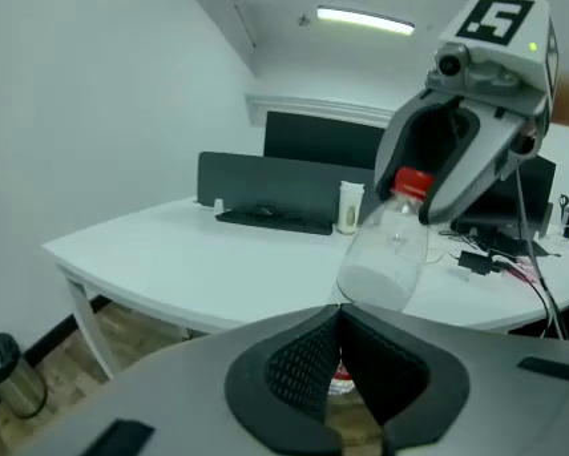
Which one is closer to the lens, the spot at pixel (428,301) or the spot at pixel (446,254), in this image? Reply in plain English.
Pretty sure it's the spot at pixel (428,301).
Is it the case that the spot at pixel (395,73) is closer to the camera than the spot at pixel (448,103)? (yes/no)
No
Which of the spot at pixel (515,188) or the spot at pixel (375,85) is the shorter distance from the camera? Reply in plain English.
The spot at pixel (515,188) is closest.
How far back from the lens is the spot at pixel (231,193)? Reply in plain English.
Approximately 0.87m.
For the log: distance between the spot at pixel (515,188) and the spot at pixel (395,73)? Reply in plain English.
Around 3.43m.
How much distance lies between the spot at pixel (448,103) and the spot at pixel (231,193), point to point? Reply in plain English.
They're about 0.85m apart.
